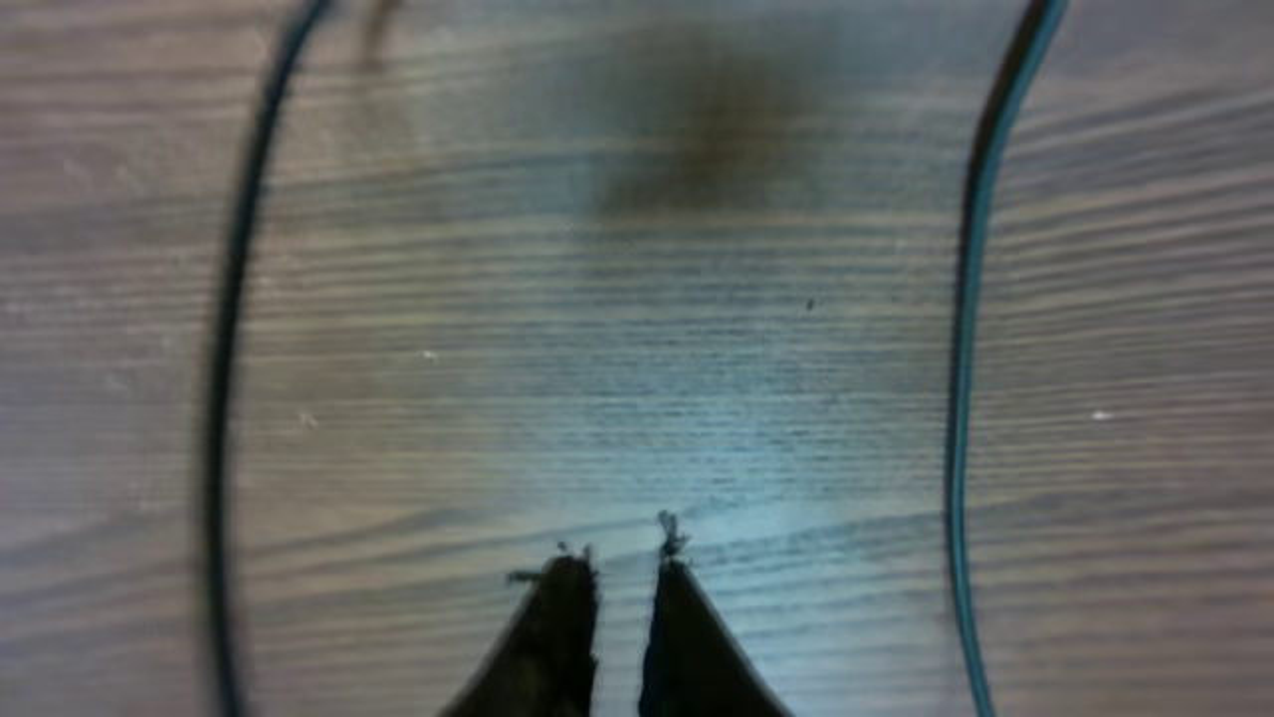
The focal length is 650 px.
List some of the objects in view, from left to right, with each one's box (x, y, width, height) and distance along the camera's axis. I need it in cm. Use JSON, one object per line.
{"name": "black cable", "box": [201, 0, 127, 717], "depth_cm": 18.7}
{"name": "teal cable", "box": [946, 0, 119, 717], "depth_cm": 12.2}

